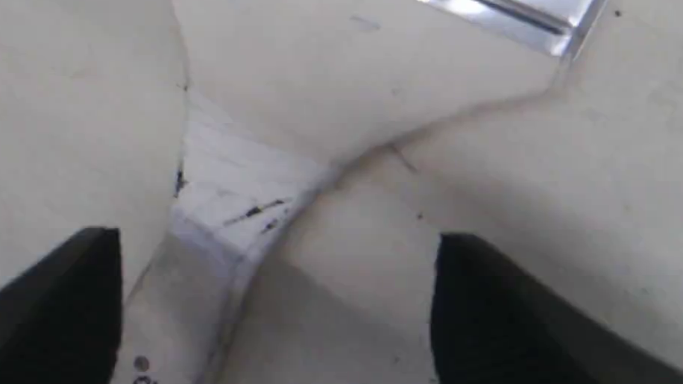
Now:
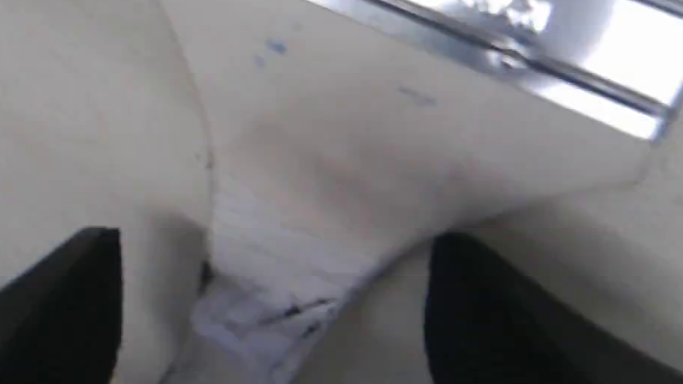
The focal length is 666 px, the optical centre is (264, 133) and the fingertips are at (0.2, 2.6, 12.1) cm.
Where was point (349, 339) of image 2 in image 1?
[302, 236]
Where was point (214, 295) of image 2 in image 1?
[186, 199]
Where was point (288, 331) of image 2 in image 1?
[250, 229]
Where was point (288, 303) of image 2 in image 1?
[250, 204]
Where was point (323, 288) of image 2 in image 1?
[279, 191]
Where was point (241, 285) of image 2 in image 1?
[210, 190]
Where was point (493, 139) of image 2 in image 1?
[429, 58]
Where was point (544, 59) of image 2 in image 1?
out of view
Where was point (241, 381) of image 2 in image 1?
[208, 274]
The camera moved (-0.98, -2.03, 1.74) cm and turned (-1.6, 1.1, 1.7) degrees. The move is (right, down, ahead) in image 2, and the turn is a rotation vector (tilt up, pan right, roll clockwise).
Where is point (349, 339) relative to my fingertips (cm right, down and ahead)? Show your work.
Same point in image 1: (302, 236)
Lens distortion: small
Corrected for the turn = (302, 236) rotated by (1.6, -1.1, -1.7) degrees = (292, 216)
Disparity in y = 216 - 339 = -123 px
Pixels from centre = 216 - 133 = 83 px
Depth = (focal length * move down - pixels from centre * move ahead) / disparity = (666 * (-2.03) - 83 * 1.74) / (-123) = (-1351.98 - 144.42) / (-123) = -1496.4 / (-123) = 12.2 cm
Right of the camera = (x - centre x) * depth / focal length = (349 - 264) * 12.2 / 666 = 1.6 cm
Down from the camera = (y - centre y) * depth / focal length = (339 - 133) * 12.2 / 666 = 3.8 cm
From the fingertips = (right, down, depth) - fingertips = (1.6, 3.8, 12.2) - (0.2, 2.6, 12.1) = (1.4, 1.2, 0.1) cm
Between the fingers? yes
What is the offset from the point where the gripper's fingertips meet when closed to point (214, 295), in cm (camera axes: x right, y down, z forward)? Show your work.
Same point in image 1: (186, 199)
Lens distortion: small
Corrected for the turn = (186, 199) rotated by (1.6, -1.1, -1.7) degrees = (175, 183)
Disparity in y = 183 - 295 = -112 px
Pixels from centre = 183 - 133 = 50 px
Depth = (focal length * move down - pixels from centre * move ahead) / disparity = (666 * (-2.03) - 50 * 1.74) / (-112) = (-1351.98 - 87) / (-112) = -1438.98 / (-112) = 12.8 cm
Right of the camera = (x - centre x) * depth / focal length = (214 - 264) * 12.8 / 666 = -1.0 cm
Down from the camera = (y - centre y) * depth / focal length = (295 - 133) * 12.8 / 666 = 3.1 cm
From the fingertips = (right, down, depth) - fingertips = (-1.0, 3.1, 12.8) - (0.2, 2.6, 12.1) = (-1.2, 0.5, 0.7) cm
Between the fingers? maybe
